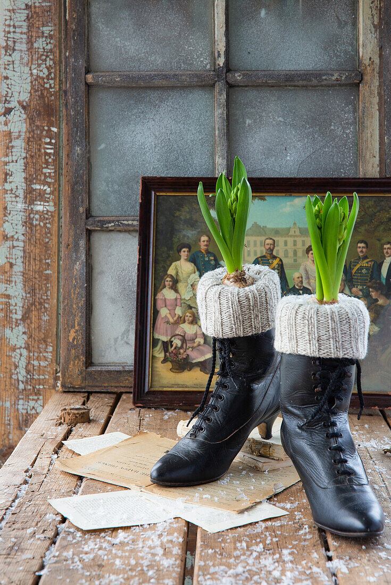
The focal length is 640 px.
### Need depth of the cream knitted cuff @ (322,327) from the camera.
around 27.0 inches

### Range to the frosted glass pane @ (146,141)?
around 42.7 inches

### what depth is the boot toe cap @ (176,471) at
around 28.5 inches

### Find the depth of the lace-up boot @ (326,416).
around 27.2 inches

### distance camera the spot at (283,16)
around 41.7 inches

